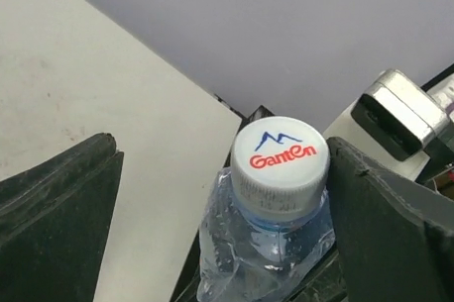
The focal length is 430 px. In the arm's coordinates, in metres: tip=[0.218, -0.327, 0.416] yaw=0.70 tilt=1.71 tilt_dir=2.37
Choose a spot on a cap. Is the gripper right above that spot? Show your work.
Cap: at (281, 151)
Where the gripper would land: (218, 143)
Error right in the picture ≈ 0.014 m
Error up in the picture ≈ -0.008 m
Picture right, in the arm's axes = (cos(yaw), sin(yaw)) = (cos(0.70), sin(0.70)) = (0.765, 0.644)
Picture up, in the arm's axes = (-sin(yaw), cos(yaw)) = (-0.644, 0.765)
Move = error right × picture right + error up × picture up = 0.014 × (0.765, 0.644) + (-0.008) × (-0.644, 0.765) = (0.016, 0.003) m
Goal = tip + move = (0.218, -0.327) + (0.016, 0.003) = (0.234, -0.324) m
Distance to move = √(0.016² + 0.003²) = 0.016 m
Lined up (within 0.02 m)? 0.016 < 0.02, so yes
